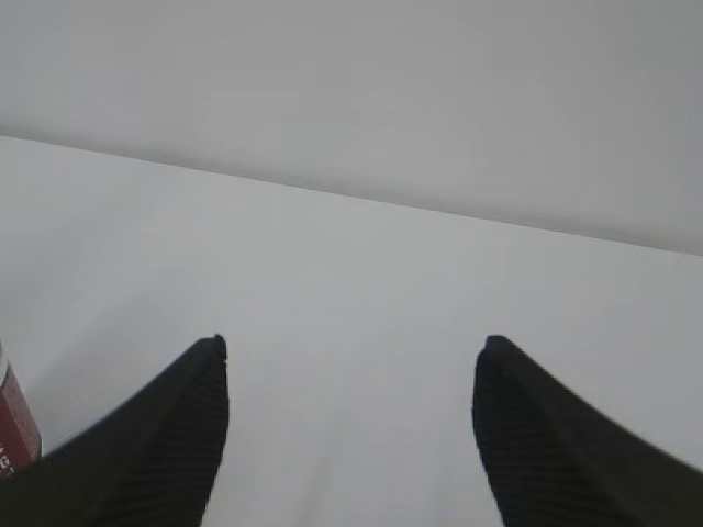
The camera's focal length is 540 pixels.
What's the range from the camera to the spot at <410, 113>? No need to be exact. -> 19 in.
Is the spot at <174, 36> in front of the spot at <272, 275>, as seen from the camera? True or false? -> False.
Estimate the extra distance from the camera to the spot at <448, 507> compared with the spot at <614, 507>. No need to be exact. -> 8 in.
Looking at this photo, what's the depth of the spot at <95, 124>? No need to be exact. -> 23 in.
